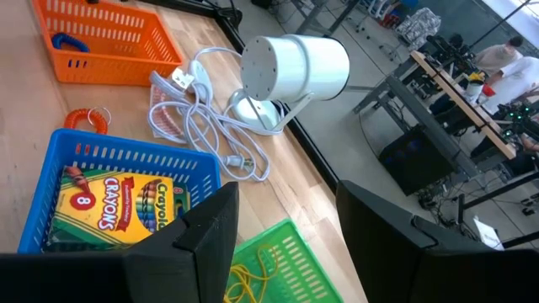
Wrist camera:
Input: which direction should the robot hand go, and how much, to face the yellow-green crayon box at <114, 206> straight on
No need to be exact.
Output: Move the gripper 15 cm to the left and 8 cm down.
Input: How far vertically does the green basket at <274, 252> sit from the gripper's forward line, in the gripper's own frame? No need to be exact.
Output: 18 cm down in the wrist view.
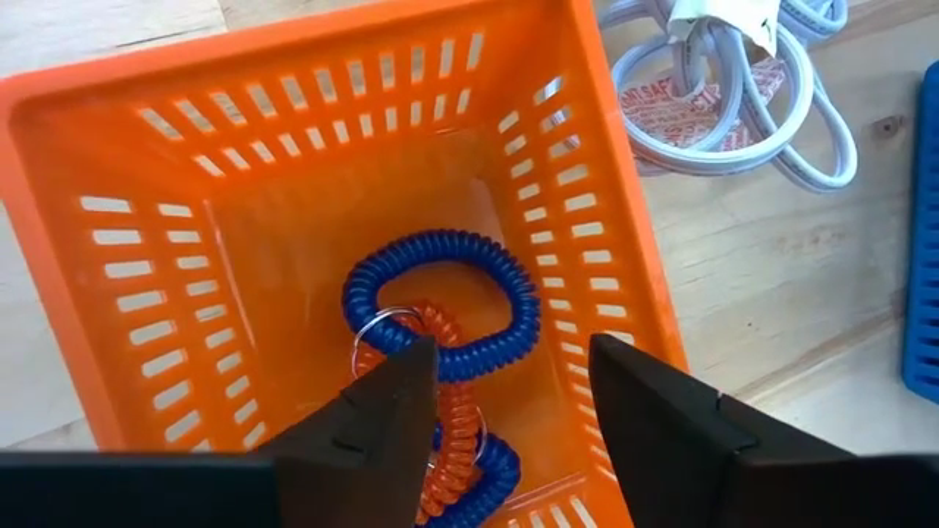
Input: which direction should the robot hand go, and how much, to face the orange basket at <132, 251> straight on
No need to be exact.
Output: Move the gripper 8 cm to the left and 2 cm up.
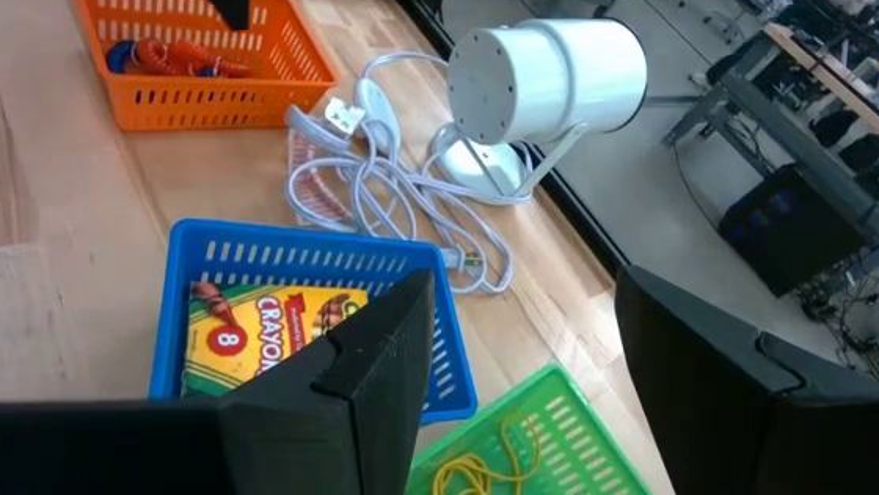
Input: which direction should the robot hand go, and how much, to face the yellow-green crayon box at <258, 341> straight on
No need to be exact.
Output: Move the gripper 13 cm to the left and 10 cm down.
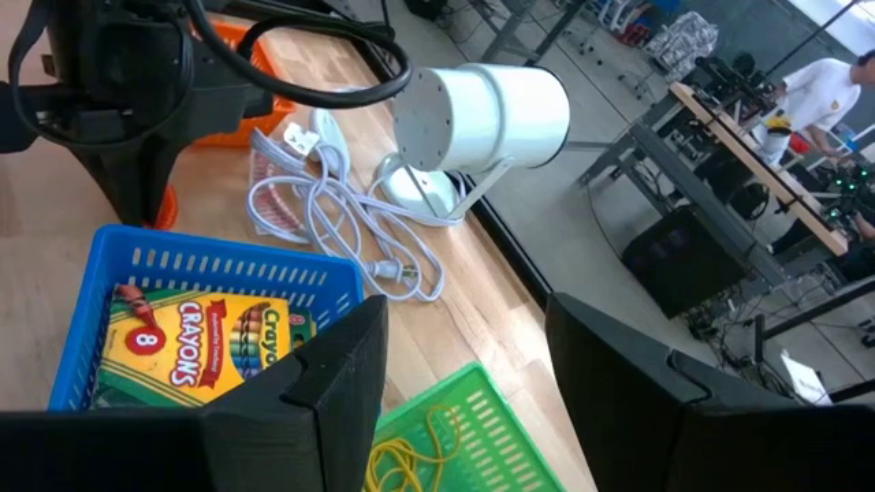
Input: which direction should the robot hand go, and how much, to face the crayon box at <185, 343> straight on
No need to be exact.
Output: Move the gripper 15 cm to the left and 8 cm down.
